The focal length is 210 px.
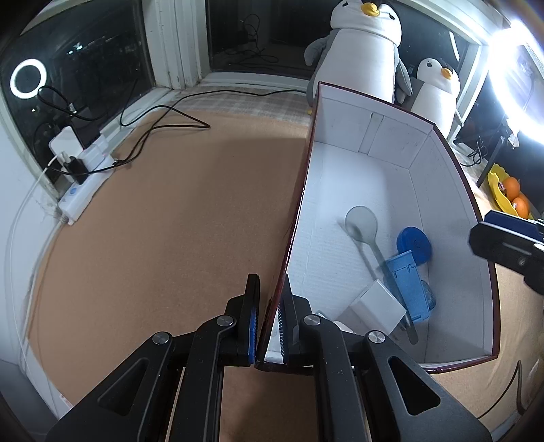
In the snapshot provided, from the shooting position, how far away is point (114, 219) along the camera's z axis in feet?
0.728

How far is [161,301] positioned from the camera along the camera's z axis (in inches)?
6.95

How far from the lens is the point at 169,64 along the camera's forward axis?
14.35 inches

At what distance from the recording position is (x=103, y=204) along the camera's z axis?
0.234 m

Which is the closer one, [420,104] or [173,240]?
[173,240]

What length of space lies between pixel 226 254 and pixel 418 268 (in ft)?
0.730

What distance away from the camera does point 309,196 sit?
247 millimetres

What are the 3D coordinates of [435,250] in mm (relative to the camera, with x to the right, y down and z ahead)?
(204, 30, 194)

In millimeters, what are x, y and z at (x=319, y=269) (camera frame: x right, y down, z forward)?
(50, 43, 200)

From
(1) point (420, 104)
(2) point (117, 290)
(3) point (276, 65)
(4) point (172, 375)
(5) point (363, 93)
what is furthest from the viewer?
(3) point (276, 65)

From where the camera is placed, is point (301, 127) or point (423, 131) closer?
point (423, 131)

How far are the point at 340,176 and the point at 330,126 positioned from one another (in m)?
0.083

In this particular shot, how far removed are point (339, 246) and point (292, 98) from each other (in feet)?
1.169

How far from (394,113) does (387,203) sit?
0.436 feet

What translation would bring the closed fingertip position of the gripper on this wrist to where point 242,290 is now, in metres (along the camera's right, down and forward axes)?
(-0.023, 0.026, 0.058)

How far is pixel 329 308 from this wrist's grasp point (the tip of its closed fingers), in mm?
87

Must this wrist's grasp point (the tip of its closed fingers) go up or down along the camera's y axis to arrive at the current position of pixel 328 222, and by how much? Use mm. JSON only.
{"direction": "up", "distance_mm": 39}

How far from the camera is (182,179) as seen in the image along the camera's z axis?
0.258 meters

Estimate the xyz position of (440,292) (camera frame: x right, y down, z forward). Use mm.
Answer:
(190, 73, 163)

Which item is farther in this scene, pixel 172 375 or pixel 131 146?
pixel 131 146

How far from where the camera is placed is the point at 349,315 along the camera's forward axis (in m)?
0.162

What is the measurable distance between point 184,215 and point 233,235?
0.065m

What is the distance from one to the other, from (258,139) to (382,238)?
229 mm

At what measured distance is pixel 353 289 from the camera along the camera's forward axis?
0.623ft

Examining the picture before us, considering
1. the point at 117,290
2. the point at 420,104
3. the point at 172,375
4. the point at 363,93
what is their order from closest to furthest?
the point at 172,375
the point at 117,290
the point at 363,93
the point at 420,104

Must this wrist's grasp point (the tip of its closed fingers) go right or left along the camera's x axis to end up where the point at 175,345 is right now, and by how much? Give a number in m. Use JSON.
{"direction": "left", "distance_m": 0.037}

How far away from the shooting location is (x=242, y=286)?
0.190 meters
